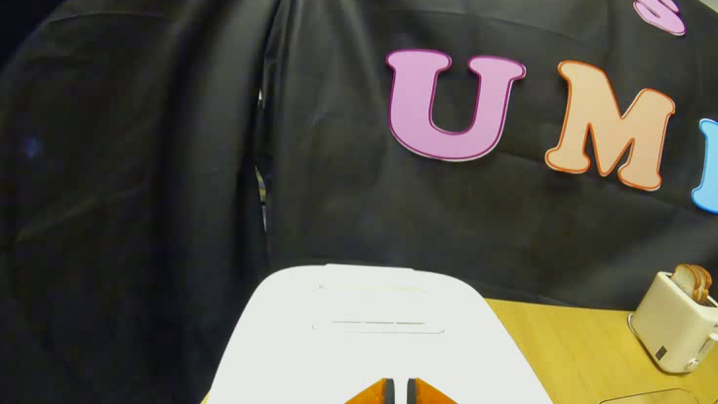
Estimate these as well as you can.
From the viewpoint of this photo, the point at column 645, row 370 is thirty centimetres away.
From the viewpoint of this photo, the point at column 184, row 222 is fifty-seven centimetres away.
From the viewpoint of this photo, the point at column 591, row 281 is fifty-nine centimetres away.
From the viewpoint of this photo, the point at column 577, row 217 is fifty-eight centimetres away.
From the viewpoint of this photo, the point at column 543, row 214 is sixty centimetres away.
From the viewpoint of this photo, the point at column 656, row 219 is fifty centimetres away.
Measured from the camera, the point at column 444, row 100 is sixty-two centimetres away.
